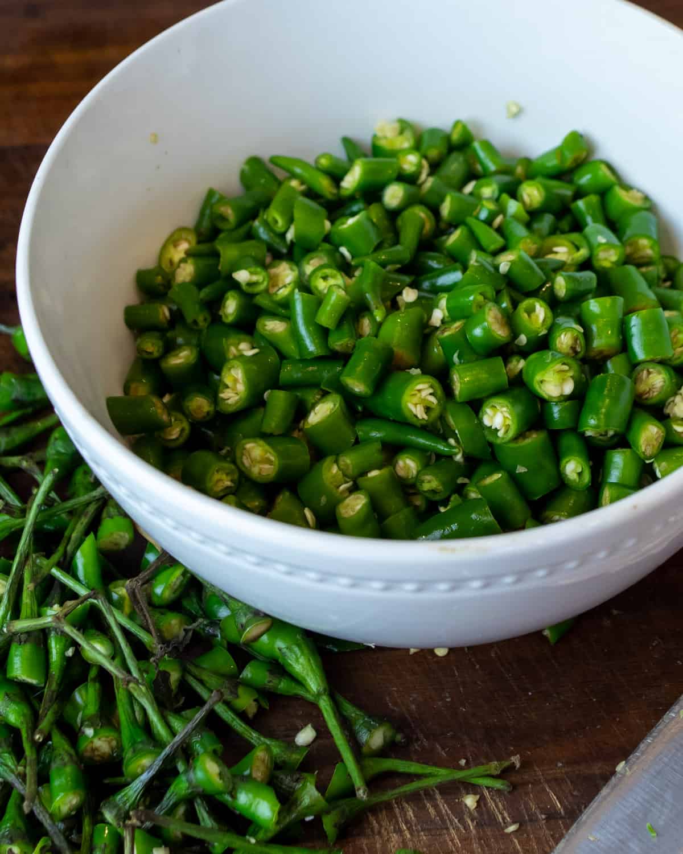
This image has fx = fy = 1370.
The estimate for the length of the green chili pepper at column 302, row 670 is 5.0 cm.
The camera sees the green chili pepper at column 302, row 670 at a depth of 28.4 cm.
